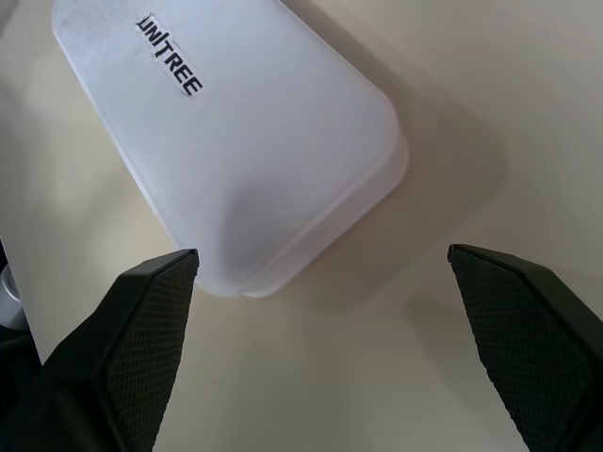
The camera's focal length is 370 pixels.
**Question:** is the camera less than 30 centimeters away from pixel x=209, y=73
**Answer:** yep

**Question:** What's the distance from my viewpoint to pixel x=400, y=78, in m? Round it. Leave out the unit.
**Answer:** 0.14

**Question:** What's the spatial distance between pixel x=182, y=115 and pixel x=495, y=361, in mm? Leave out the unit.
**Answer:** 120

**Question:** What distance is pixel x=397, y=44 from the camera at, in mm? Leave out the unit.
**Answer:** 143

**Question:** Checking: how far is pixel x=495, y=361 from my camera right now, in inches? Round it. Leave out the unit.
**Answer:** 3

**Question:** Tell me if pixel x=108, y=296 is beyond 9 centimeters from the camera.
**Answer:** nope

